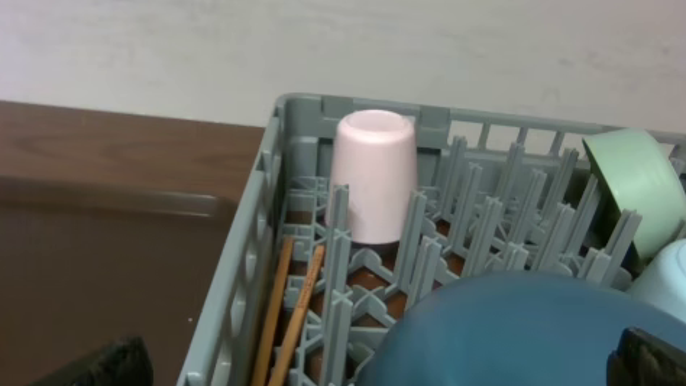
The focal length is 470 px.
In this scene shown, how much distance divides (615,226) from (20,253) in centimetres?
46.3

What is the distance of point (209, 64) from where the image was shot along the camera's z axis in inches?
23.03

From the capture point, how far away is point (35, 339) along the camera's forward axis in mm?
297

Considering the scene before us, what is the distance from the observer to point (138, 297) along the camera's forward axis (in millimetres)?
336

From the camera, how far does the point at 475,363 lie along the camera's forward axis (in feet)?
0.629

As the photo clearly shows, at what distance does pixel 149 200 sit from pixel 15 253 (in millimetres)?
106

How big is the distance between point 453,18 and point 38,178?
0.472 metres

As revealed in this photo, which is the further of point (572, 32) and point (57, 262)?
point (572, 32)

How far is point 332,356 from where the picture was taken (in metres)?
0.239

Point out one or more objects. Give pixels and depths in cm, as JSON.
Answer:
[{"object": "plate", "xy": [521, 362], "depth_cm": 19.0}]

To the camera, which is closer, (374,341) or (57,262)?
(374,341)

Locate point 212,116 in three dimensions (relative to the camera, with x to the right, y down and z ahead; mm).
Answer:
(-167, -99, 617)

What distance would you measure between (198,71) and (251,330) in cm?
41.6

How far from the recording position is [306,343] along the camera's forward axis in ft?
0.970

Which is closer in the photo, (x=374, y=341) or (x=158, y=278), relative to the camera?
(x=374, y=341)

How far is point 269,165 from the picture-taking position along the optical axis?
334 millimetres

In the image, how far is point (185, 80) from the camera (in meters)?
0.596

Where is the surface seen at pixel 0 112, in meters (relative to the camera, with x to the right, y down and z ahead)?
(-0.405, -0.096, 0.580)
